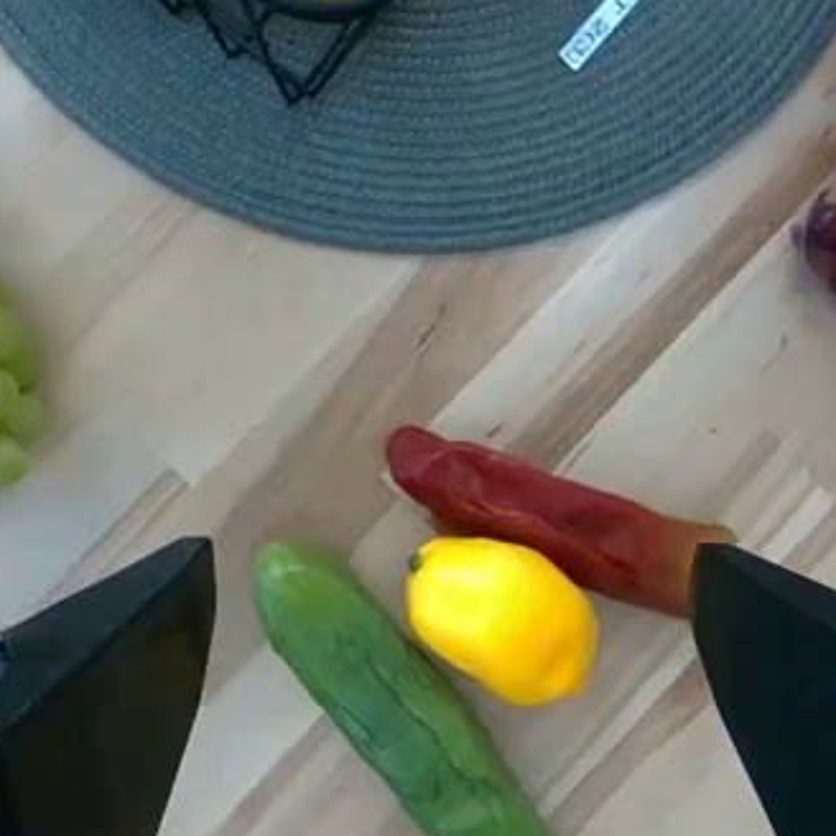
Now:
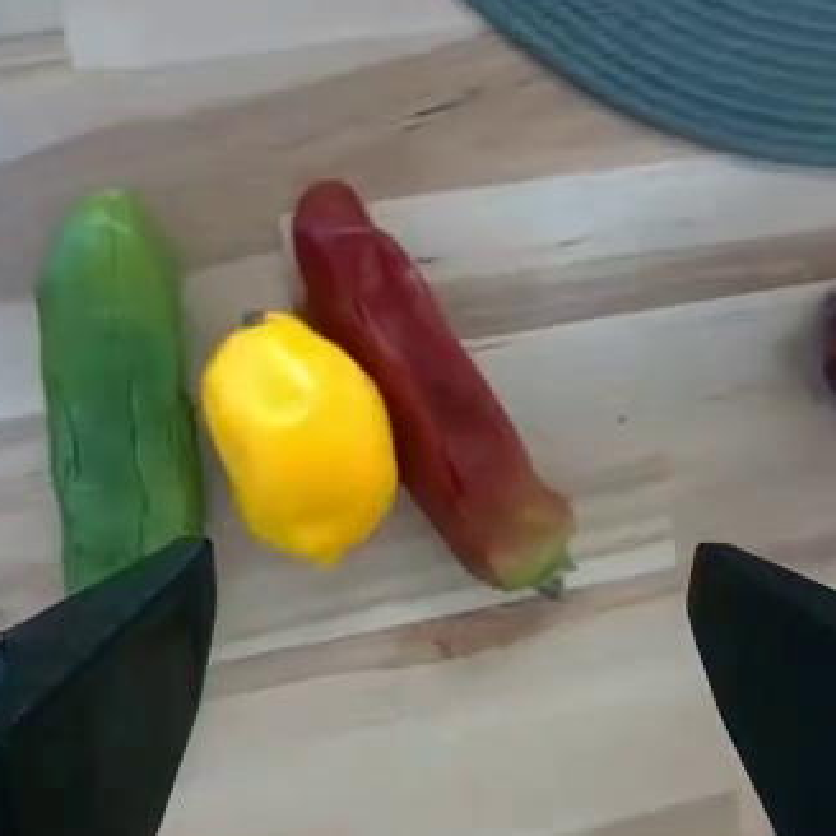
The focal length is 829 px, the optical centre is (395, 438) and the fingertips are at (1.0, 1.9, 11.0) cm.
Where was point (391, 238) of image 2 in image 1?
[463, 442]
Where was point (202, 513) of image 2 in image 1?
[472, 712]
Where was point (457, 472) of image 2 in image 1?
[622, 561]
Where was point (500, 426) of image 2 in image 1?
[628, 510]
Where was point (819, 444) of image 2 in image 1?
out of view
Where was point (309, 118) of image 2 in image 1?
[354, 401]
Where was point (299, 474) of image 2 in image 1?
[519, 645]
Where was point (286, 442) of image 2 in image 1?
[495, 630]
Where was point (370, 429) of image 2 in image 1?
[544, 580]
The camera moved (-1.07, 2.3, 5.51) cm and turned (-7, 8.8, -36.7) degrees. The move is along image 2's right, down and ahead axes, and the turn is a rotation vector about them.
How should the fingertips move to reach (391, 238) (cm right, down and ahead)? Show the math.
In image 1: (463, 442)
Lens distortion: small
With the camera's turn undone = (463, 442) rotated by (7, -8.8, 36.7) degrees = (359, 347)
Shift in y = 347 - 238 = 109 px
Pixels from centre = 347 - 438 = -91 px
Depth = (focal length * move down - pixels from centre * move ahead) / shift = (829 * 2.3 - (-91) * 5.51) / 109 = (1906.7 - (-501.41)) / 109 = 2408.11 / 109 = 22.1 cm
Right of the camera = (x - centre x) * depth / focal length = (391 - 395) * 22.1 / 829 = -0.1 cm
Down from the camera = (y - centre y) * depth / focal length = (238 - 438) * 22.1 / 829 = -5.3 cm
Offset = (right, down, depth) - fingertips = (-0.1, -5.3, 22.1) - (1.0, 1.9, 11.0) = (-1.1, -7.2, 11.1) cm
Between the fingers? no
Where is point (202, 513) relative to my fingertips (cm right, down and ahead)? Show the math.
In image 1: (472, 712)
Lens distortion: small
With the camera's turn undone = (472, 712) rotated by (7, -8.8, 36.7) degrees = (208, 565)
Shift in y = 565 - 513 = 52 px
Pixels from centre = 565 - 438 = 127 px
Depth = (focal length * move down - pixels from centre * move ahead) / shift = (829 * 2.3 - 127 * 5.51) / 52 = (1906.7 - 699.77) / 52 = 1206.93 / 52 = 23.2 cm
Right of the camera = (x - centre x) * depth / focal length = (202 - 395) * 23.2 / 829 = -5.4 cm
Down from the camera = (y - centre y) * depth / focal length = (513 - 438) * 23.2 / 829 = 2.1 cm
Offset = (right, down, depth) - fingertips = (-5.4, 2.1, 23.2) - (1.0, 1.9, 11.0) = (-6.4, 0.2, 12.2) cm
Between the fingers? no
